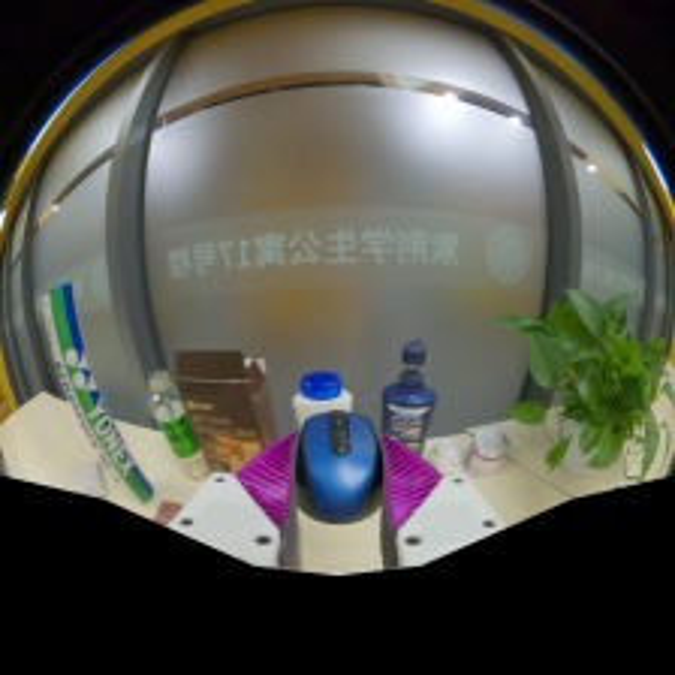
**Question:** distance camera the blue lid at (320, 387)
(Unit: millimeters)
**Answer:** 337

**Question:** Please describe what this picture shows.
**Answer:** A gripper is positioned at a computer mouse above a light-coloured table, on which bottles, a box, a tall tube and a leafy plant stand before a frosted glass partition.

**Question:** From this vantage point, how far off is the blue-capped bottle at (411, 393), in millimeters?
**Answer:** 350

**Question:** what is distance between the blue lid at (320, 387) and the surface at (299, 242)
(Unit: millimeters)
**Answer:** 269

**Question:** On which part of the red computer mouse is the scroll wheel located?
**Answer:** The computer mouse is blue rather than red, and its scroll wheel lies in the dark strip along the middle of its top.

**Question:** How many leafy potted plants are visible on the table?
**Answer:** One potted plant.

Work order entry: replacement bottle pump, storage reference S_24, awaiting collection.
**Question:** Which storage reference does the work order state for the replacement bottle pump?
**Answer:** The stated storage reference is S_24.

